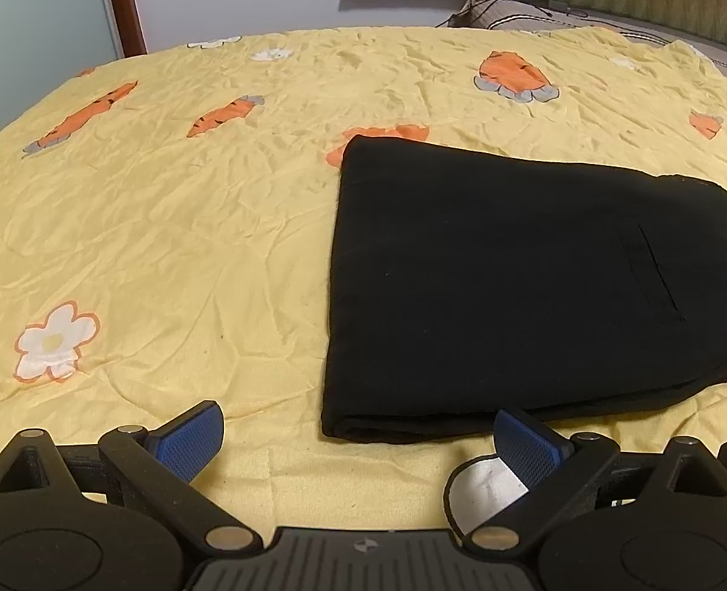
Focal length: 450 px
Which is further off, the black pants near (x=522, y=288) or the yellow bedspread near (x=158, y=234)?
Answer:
The yellow bedspread
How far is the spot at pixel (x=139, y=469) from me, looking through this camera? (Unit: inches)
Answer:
3.0 inches
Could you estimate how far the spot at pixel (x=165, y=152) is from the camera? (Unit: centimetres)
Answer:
39.1 centimetres
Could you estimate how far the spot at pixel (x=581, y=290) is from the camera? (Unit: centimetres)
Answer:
23.1 centimetres
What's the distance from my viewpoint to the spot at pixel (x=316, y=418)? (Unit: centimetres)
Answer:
19.6 centimetres
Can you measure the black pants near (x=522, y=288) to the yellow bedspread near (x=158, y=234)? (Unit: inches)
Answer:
9.6 inches
